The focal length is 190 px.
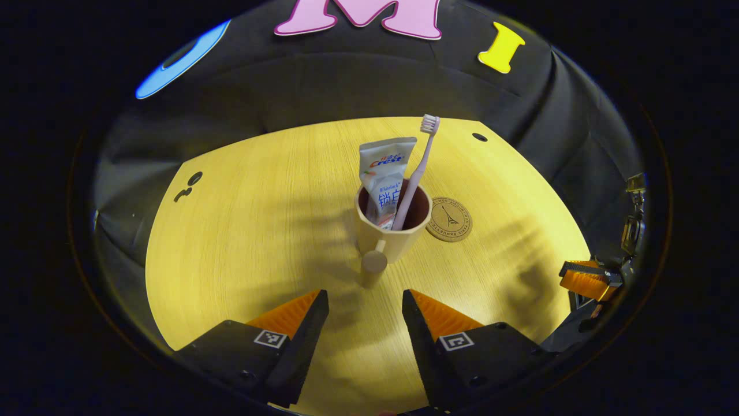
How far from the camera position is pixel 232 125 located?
0.322m

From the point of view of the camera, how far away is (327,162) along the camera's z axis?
342 millimetres

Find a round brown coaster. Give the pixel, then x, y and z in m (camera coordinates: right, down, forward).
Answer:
(450,219), at (0.129, 0.010, 0.273)

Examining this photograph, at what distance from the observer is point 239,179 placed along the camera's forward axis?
1.007ft

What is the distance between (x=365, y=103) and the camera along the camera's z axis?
397 millimetres

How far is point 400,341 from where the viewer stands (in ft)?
0.553

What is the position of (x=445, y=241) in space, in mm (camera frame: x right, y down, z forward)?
(112, 46, 250)

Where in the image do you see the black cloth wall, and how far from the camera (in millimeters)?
[346, 86], 334 millimeters

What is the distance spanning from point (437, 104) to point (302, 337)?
0.619 meters

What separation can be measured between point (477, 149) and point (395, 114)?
253 mm

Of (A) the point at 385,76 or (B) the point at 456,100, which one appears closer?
(A) the point at 385,76

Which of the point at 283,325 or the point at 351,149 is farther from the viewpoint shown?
the point at 351,149

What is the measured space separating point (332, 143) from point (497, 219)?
0.386m

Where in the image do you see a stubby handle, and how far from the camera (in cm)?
[374,264], 13.6 cm

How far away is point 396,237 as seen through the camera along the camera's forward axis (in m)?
0.165

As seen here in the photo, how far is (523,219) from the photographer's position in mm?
281

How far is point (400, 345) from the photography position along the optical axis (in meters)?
0.166

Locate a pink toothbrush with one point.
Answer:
(415, 173)

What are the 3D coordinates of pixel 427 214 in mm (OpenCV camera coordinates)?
(56, 1, 169)

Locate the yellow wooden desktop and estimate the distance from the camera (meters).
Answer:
(242,231), 0.242 meters

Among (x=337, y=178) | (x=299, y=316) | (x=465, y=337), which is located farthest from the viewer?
(x=337, y=178)

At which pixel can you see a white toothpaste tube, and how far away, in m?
[383, 182], 0.157 m

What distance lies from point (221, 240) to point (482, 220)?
439 millimetres
